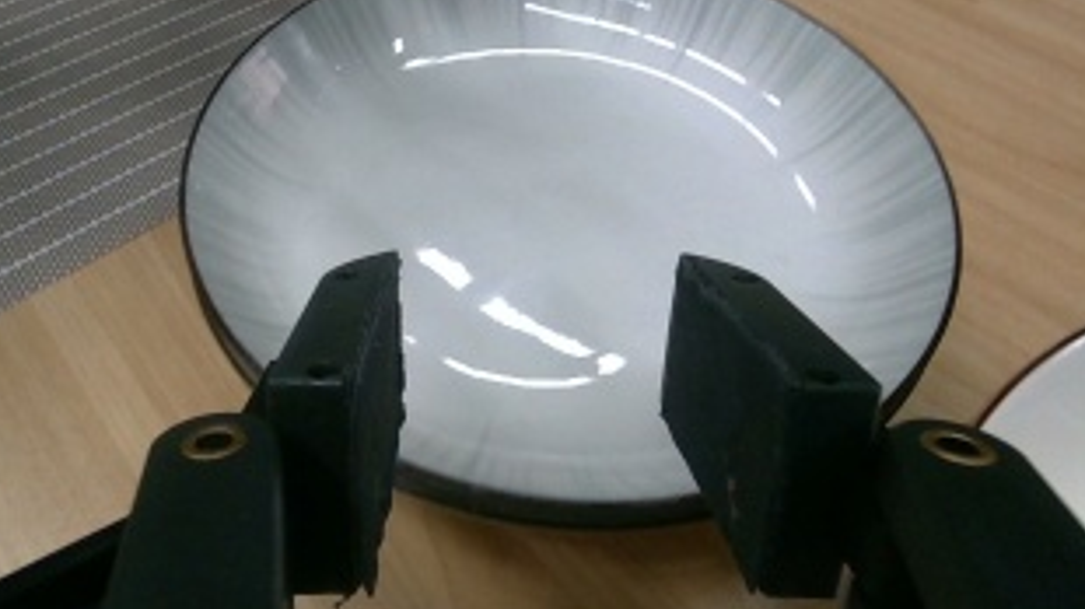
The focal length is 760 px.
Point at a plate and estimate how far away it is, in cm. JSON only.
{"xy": [547, 117], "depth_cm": 22.7}
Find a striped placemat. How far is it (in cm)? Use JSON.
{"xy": [43, 22], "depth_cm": 27.8}
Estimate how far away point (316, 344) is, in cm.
8.0
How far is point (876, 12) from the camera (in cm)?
28.2
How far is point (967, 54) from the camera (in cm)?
26.7
